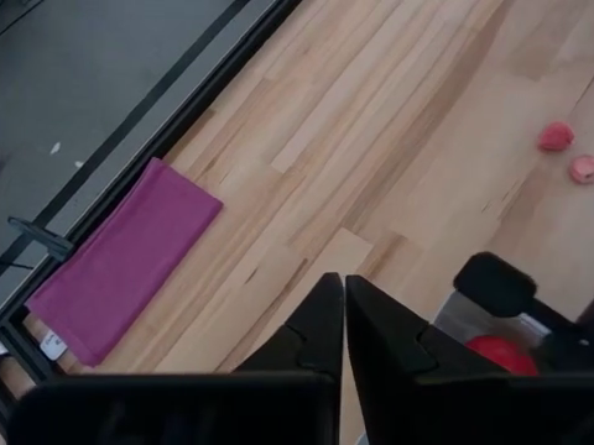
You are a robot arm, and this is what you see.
The additional distance from the camera to point [348, 105], beyond point [493, 309], is 27.3 cm.
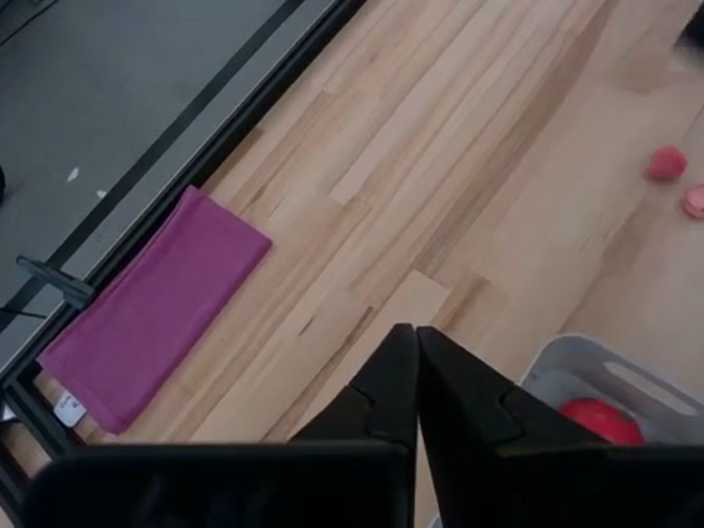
The additional distance from the camera to point [27, 148], beyond point [500, 145], is 142.9 cm.
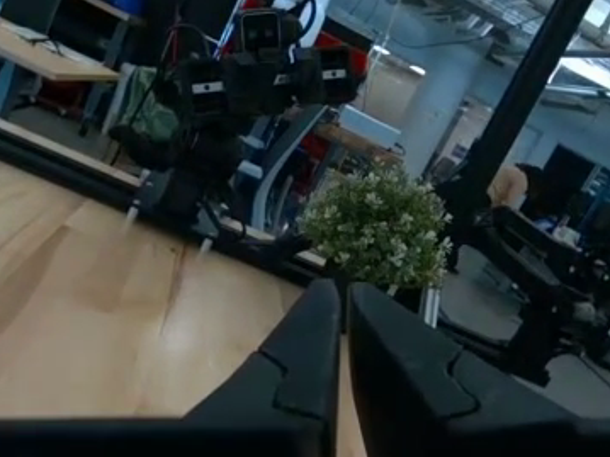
The additional distance from the camera to point [70, 4], beyond point [34, 332], is 295.8 cm.
